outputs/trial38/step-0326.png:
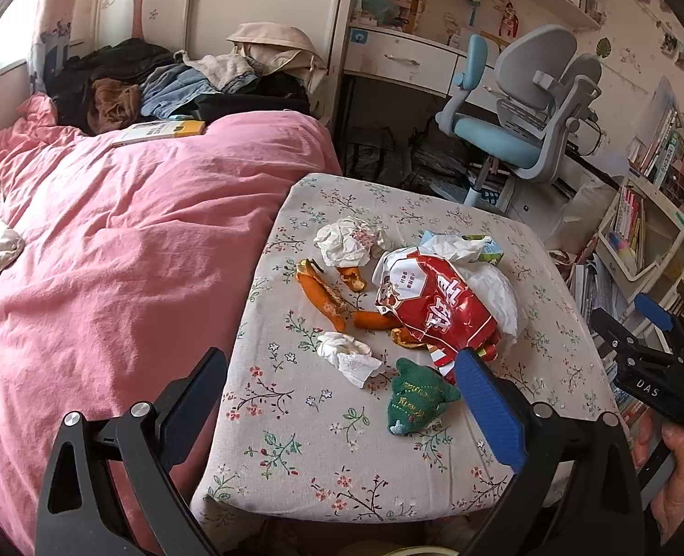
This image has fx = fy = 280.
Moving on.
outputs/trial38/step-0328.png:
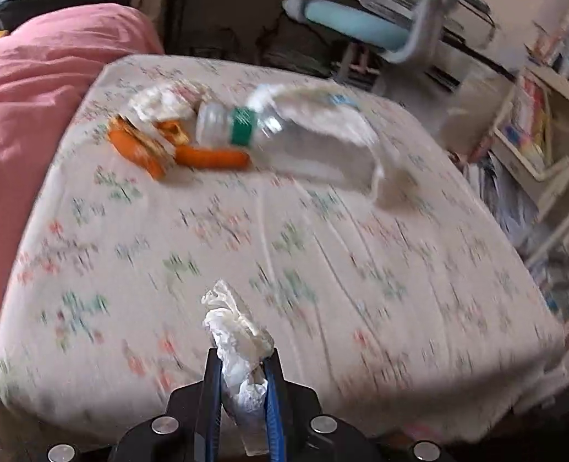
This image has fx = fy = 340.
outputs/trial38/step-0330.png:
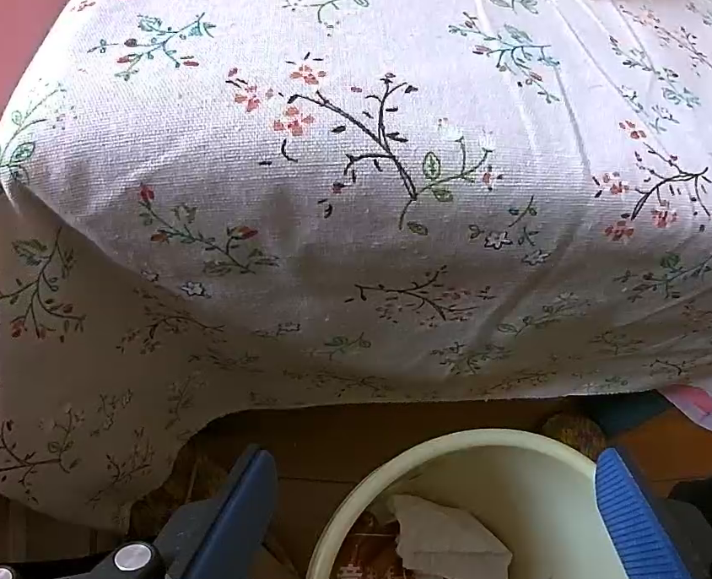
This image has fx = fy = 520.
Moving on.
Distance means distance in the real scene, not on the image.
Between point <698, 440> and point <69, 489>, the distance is 65.3 centimetres.
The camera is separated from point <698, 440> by 52.2 centimetres.
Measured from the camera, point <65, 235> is 15.8 centimetres away.
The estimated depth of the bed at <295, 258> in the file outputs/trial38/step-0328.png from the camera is 23.4 centimetres.
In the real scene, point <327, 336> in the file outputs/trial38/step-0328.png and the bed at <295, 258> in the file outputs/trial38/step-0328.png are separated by 6.2 centimetres, point to point.
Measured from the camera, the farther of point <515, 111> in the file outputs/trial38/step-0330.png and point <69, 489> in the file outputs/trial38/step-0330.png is point <69, 489> in the file outputs/trial38/step-0330.png.
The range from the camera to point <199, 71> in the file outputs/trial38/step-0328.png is 43.1 centimetres.
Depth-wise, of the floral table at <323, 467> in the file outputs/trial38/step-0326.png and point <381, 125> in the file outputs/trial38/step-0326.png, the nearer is the floral table at <323, 467> in the file outputs/trial38/step-0326.png.
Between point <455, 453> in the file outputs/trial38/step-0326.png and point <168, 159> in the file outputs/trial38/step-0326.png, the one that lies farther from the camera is point <168, 159> in the file outputs/trial38/step-0326.png.
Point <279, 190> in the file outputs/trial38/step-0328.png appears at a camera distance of 28.6 centimetres.
